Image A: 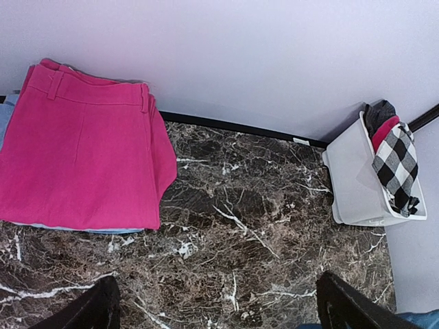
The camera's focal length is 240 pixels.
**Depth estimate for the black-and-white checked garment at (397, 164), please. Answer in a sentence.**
The camera is 39.5 centimeters from the black-and-white checked garment at (397, 164).

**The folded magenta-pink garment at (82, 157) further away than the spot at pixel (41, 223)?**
Yes

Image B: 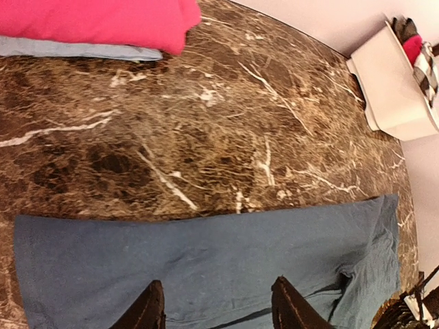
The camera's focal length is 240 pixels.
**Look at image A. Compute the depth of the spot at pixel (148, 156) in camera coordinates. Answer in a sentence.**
That's 33.2 centimeters.

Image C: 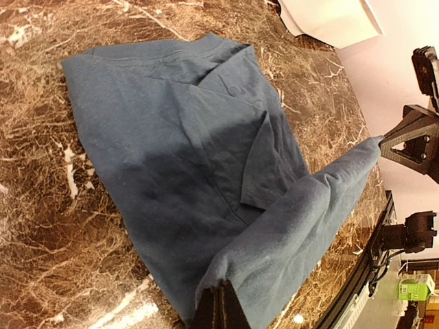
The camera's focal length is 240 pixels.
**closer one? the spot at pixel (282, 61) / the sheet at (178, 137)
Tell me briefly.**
The sheet at (178, 137), it seems.

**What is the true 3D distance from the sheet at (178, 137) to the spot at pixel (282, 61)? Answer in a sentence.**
The distance is about 25.6 centimeters.

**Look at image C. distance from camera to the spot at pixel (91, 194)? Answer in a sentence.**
It's about 16.3 centimeters away.

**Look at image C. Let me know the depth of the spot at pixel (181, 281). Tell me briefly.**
17.4 centimeters or so.

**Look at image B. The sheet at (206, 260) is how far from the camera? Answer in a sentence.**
The sheet at (206, 260) sits about 23.3 centimeters away.

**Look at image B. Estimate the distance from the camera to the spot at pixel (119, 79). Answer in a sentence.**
I'd say 24.4 centimeters.

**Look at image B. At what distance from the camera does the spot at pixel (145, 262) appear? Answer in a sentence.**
I'd say 20.6 centimeters.

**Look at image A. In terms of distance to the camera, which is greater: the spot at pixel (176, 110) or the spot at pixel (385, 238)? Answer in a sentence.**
It's the spot at pixel (385, 238).

